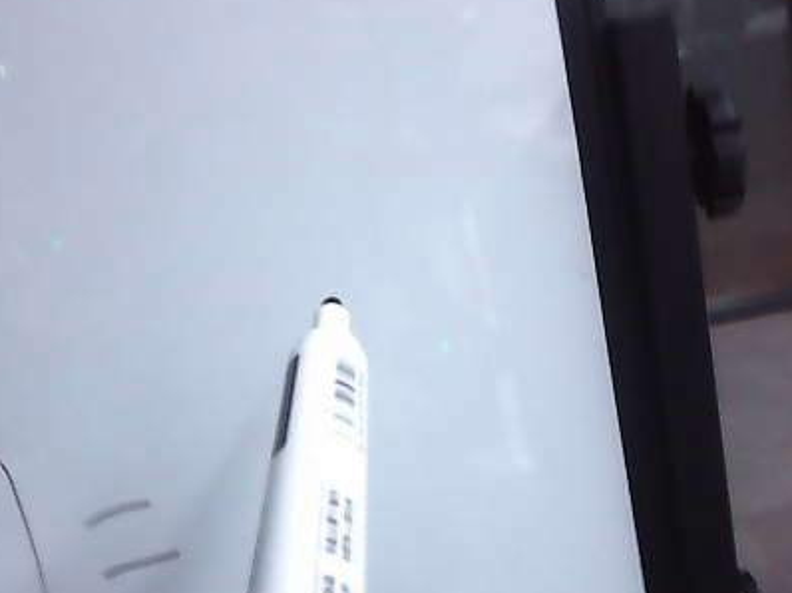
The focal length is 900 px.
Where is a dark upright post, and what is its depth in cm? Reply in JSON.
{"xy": [637, 305], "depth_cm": 35.5}
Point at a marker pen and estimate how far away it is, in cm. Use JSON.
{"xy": [319, 586], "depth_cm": 10.9}
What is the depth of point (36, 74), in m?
0.346
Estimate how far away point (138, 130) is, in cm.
35.1
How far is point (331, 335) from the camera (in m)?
0.165
